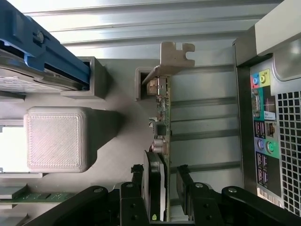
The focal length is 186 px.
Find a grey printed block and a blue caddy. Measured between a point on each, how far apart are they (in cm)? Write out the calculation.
Grey printed block: pixel (57, 139), depth ~ 7.7 cm
Blue caddy: pixel (42, 52), depth ~ 9.6 cm
Gap in the image plane ~ 4.7 cm
Depth gap = 9.6 - 7.7 = 1.9 cm
Total distance = sqrt(gap in the image plane**2 + depth gap**2) = sqrt(4.7**2 + 1.9**2) = 5.1 cm
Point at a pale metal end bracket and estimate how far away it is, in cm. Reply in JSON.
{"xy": [175, 58], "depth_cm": 9.8}
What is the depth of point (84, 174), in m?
0.22
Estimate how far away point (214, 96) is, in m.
0.23
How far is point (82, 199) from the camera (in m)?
0.09
